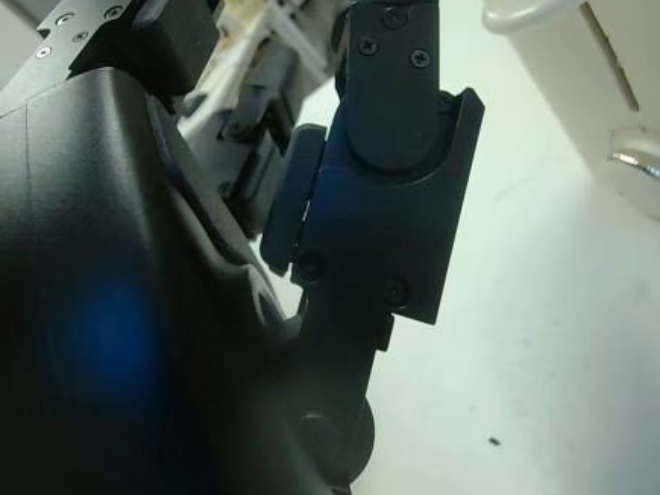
Operator: Is the surface at x=466, y=486 further away from the camera than the round silver dial at x=659, y=173? Reply YES or NO.
Robot: YES
Operator: Is the surface at x=650, y=58 further away from the camera than the surface at x=651, y=436? Reply YES or NO.
Robot: NO
Operator: Is the surface at x=436, y=334 further away from the camera than the surface at x=528, y=102? Reply YES or NO.
Robot: NO
Operator: Is the surface at x=631, y=117 further away from the camera than the surface at x=521, y=416? Reply YES or NO.
Robot: NO
